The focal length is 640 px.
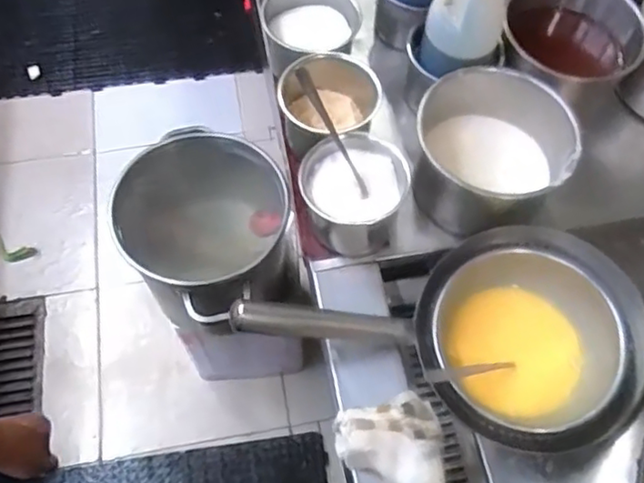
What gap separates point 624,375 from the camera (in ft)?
2.073

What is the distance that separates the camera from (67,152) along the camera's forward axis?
1682mm

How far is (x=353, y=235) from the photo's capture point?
2.448 feet

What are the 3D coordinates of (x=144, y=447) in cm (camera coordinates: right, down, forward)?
(-37.7, 43.7, 136.6)

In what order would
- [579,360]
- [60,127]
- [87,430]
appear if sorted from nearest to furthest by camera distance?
[579,360] → [87,430] → [60,127]

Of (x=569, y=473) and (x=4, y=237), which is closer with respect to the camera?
(x=569, y=473)

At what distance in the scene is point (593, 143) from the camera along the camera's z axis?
866mm

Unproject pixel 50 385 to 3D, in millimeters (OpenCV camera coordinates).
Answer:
(-590, 312, 1400)

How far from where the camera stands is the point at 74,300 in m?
1.492

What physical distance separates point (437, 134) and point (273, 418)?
2.788 feet

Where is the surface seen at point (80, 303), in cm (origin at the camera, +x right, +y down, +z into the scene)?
(-56.1, 14.3, 149.3)

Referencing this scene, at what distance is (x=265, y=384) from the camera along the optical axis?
1436 millimetres

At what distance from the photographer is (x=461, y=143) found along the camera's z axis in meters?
0.793

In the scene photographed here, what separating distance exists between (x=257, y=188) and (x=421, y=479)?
22.56 inches

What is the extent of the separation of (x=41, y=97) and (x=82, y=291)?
61.6 cm

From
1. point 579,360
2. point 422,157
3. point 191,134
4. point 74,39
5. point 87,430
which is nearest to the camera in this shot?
point 579,360

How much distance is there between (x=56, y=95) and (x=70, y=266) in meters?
0.555

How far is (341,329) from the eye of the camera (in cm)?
65.4

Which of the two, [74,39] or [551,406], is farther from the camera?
[74,39]

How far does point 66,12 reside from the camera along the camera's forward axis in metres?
1.882

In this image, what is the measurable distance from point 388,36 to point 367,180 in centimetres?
27.7

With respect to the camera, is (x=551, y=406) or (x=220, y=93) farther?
(x=220, y=93)

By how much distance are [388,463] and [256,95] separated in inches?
52.40
